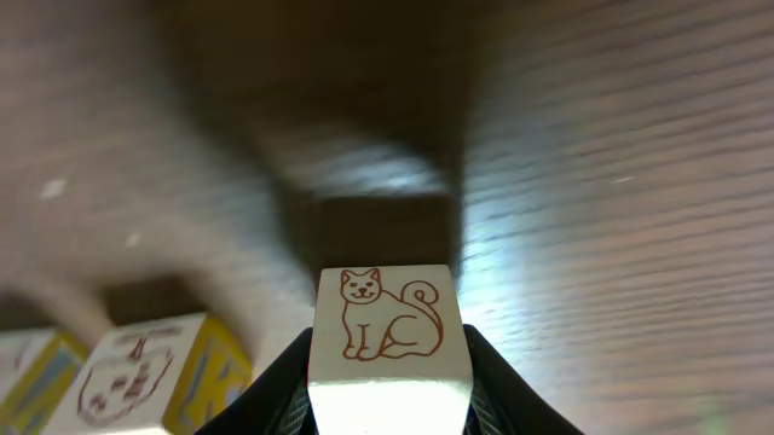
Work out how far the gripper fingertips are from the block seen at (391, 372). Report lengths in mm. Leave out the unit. 19
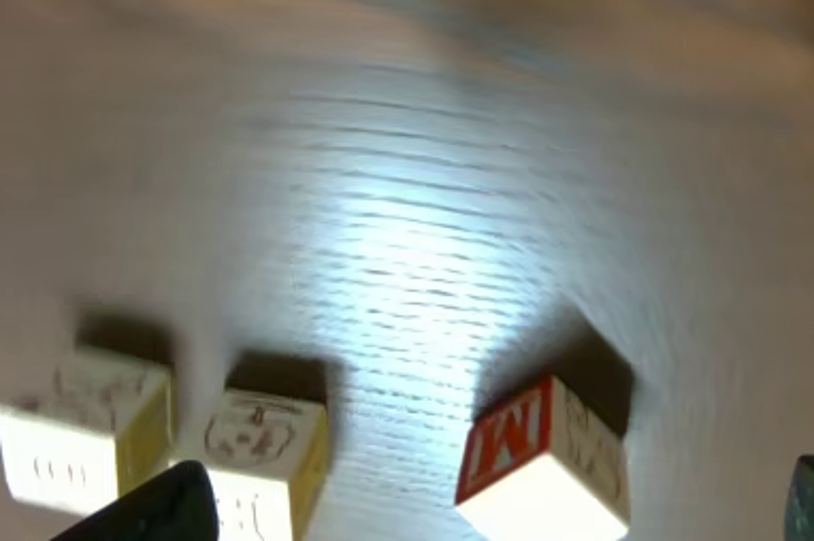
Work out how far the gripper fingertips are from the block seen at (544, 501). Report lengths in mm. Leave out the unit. 69
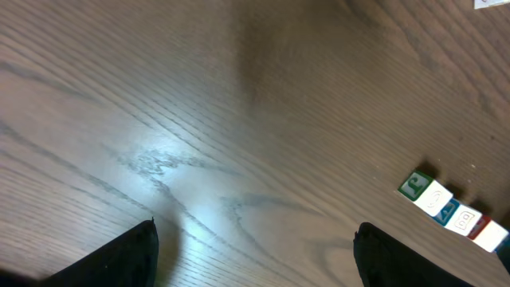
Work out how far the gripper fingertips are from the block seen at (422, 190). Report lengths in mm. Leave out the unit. 231
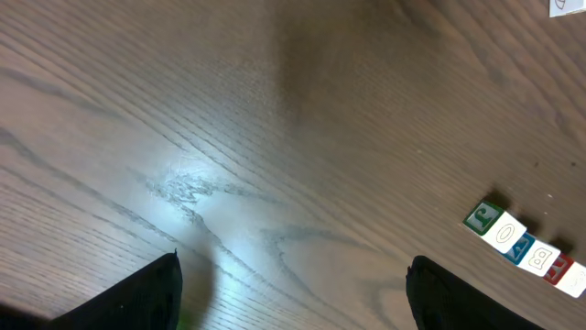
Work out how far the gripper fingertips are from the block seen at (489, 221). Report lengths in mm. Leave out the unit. 237
